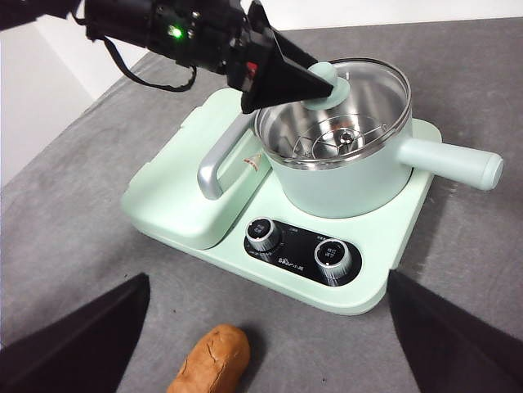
Which direction, up or down in its own view, must the hand go to point right at the orange-brown potato near (211, 360)?

Down

In which direction and by how much should the end effector translate sideways to align with the small steamer near (343, 184)?

Right 0.071 m

fingertips to the flat green griddle near (176, 192) under 0.27 m? (yes/no)

No

Determine whether the orange-brown potato near (211, 360) is positioned to the right of the gripper in the frame. (yes/no)

No

How far forward along the tool axis does the small steamer near (343, 184) sit relative to the gripper's fingertips?

Approx. 0.224 m

